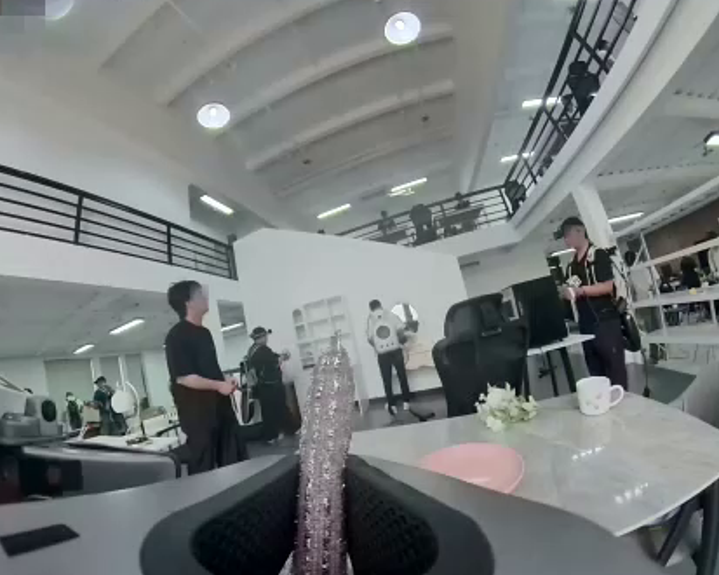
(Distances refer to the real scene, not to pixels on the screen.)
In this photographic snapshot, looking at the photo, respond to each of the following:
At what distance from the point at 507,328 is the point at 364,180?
5783mm

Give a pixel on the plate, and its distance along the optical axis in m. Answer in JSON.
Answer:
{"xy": [474, 466], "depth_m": 0.553}

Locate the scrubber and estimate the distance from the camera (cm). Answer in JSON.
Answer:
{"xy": [322, 500], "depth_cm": 8.1}

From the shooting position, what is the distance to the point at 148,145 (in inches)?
132.59

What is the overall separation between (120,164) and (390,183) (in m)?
5.369

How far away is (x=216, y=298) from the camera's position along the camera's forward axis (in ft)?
13.557

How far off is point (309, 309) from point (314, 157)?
3568mm

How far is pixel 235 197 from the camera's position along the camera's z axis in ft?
16.904

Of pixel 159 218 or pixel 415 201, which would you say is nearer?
pixel 159 218

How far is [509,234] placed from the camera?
196.45 inches

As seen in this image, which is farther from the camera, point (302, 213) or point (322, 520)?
point (302, 213)

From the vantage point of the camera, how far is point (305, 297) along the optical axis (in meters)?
4.392

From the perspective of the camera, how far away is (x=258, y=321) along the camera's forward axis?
14.697 ft

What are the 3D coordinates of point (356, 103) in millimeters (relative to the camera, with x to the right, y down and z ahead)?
(12, -3631, 4833)

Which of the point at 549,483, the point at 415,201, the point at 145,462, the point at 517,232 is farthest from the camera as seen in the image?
the point at 415,201

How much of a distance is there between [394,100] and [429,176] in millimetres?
1943

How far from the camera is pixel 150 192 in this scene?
3.358 metres

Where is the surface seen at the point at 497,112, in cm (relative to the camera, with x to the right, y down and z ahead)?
(256.8, -325.7, 435.4)

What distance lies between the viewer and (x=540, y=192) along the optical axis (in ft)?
12.003
